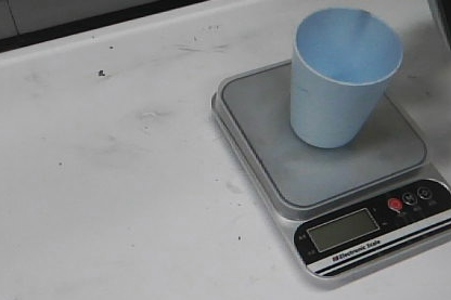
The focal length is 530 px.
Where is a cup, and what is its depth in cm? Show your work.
Position in the image: (348, 53)
Edge pixels: (292, 51), (378, 100)
Apparent span = sqrt((378 - 292)^2 + (100 - 51)^2) = 99 px
Real span ≈ 6.9 cm
Depth = focal length * real span / apparent span = 530 * 6.9 / 99 = 36.9 cm
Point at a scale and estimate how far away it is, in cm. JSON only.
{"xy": [358, 207], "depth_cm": 41.6}
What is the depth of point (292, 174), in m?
0.410
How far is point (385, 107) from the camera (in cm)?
45.3
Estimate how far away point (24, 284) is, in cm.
38.9
